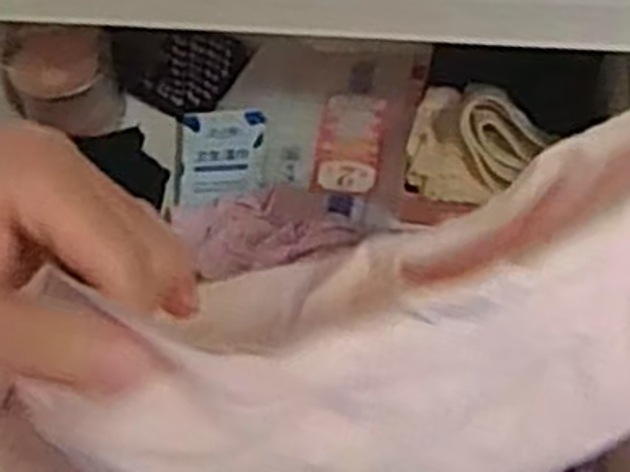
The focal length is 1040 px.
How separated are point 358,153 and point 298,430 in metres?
0.525

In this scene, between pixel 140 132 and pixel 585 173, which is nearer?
pixel 585 173

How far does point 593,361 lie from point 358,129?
0.529m

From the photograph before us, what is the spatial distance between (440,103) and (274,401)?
502 mm

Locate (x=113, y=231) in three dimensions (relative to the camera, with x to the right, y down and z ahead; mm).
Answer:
(-55, -1, 281)

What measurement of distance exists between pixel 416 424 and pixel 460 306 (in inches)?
1.54

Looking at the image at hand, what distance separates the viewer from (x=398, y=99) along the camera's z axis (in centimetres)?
80.8

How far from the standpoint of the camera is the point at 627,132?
1.099ft

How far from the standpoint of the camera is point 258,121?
2.578 feet

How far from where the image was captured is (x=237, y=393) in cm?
26.7

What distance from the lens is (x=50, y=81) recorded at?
76.6 centimetres

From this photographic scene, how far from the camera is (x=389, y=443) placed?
0.933 feet

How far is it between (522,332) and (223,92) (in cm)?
57.2

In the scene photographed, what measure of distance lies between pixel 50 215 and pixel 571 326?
0.463ft

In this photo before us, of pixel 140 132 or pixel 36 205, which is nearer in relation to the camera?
pixel 36 205

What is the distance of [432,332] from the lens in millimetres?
264

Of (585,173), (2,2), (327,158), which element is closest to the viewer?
(585,173)

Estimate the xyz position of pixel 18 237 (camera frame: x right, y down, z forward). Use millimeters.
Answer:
(-79, 0, 275)

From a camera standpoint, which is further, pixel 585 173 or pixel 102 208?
pixel 585 173

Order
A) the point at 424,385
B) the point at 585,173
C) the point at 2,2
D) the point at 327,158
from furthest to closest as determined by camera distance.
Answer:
the point at 327,158 → the point at 2,2 → the point at 585,173 → the point at 424,385

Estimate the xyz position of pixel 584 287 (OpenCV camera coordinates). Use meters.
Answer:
(0.070, 0.014, 0.275)

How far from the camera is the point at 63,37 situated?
800mm

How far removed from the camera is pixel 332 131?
0.794 m
